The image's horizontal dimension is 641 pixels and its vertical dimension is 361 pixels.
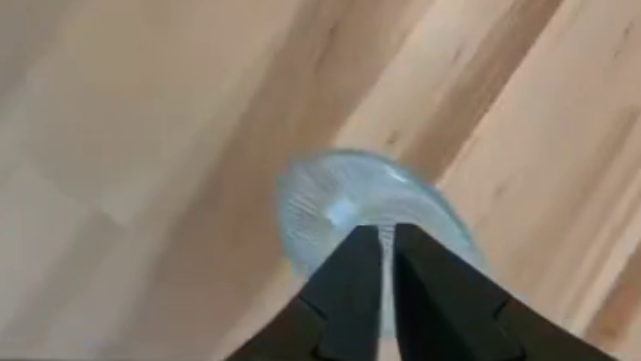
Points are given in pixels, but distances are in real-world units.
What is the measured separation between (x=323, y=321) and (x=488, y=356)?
1.9 centimetres

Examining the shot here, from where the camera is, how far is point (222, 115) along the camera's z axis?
0.221 metres

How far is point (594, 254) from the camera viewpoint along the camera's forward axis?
239 millimetres

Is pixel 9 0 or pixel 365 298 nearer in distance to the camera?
pixel 365 298

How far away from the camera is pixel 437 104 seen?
230 millimetres

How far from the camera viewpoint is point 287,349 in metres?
0.062

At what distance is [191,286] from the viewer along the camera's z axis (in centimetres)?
22.2

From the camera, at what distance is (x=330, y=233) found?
22.6cm

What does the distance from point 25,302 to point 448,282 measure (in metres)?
0.188

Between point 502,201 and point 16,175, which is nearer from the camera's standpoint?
point 16,175

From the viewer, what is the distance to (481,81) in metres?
0.232

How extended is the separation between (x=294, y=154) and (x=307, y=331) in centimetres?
16.2

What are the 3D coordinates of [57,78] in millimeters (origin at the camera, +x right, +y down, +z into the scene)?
(-98, -38, 215)

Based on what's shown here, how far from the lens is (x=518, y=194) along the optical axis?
9.24 inches

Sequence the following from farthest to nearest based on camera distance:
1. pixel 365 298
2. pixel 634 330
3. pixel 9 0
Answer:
pixel 634 330
pixel 9 0
pixel 365 298

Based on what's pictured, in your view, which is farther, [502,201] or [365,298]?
[502,201]

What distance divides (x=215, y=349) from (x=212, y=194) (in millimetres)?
59

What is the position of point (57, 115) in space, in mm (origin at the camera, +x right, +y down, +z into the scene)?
(-98, -25, 215)

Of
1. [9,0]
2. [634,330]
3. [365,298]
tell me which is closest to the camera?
[365,298]

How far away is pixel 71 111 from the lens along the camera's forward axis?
0.707 ft

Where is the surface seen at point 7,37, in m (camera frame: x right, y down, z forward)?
(-0.116, -0.053, 0.212)

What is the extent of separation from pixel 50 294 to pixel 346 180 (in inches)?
4.67

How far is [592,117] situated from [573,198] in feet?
0.117
